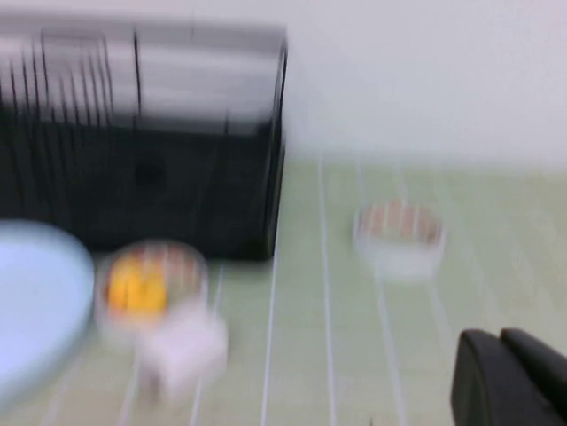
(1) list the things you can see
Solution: A black rack, a light blue round item, two small round containers, something yellow, a whitish blocky object and a dark shape at the lower right edge.
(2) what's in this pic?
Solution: A blurry view of a pale green striped surface with a black rack, a light blue round item, two small round containers and a whitish blocky object on it.
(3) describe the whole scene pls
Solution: The image is out of focus and shows a pale green surface with light stripes against a plain pale background. A black rack stands at the back left, with a light blue round item, a round container by something yellow, and a whitish blocky object in front of it. Another small round container sits on the right, and a dark shape pokes in at the lower right corner.
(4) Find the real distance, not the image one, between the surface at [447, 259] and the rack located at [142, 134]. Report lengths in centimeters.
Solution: 41.4
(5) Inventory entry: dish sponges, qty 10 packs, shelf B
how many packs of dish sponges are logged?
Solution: The entry logs 10 packs of dish sponges.
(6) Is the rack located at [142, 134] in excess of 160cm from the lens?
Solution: No
